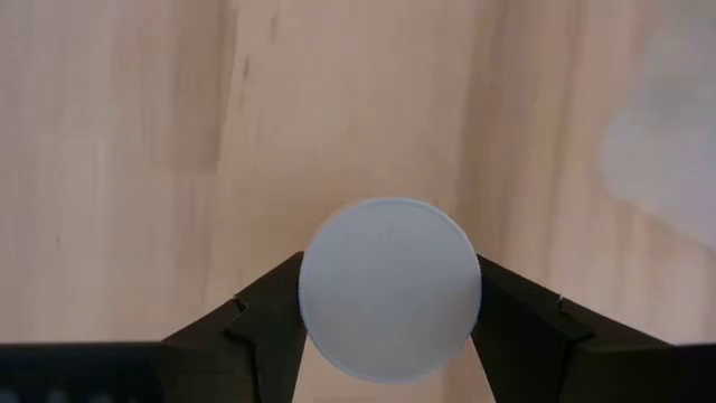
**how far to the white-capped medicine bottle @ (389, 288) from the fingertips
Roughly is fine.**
0.02m away.

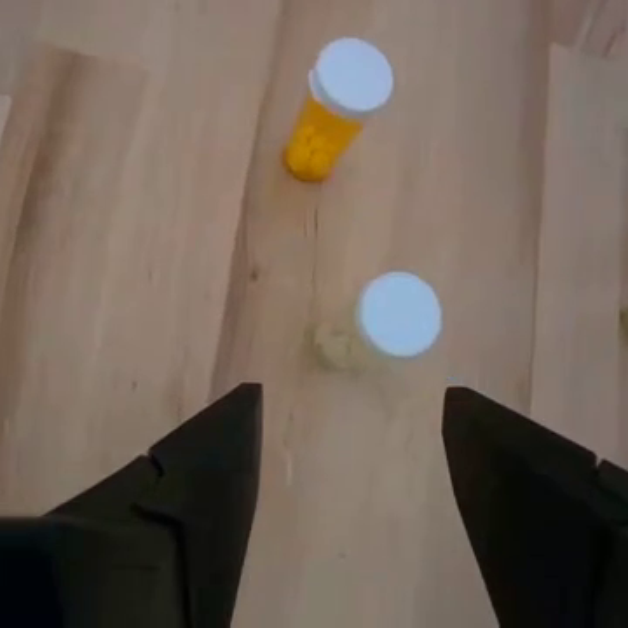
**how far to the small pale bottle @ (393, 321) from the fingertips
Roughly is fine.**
0.06m away.

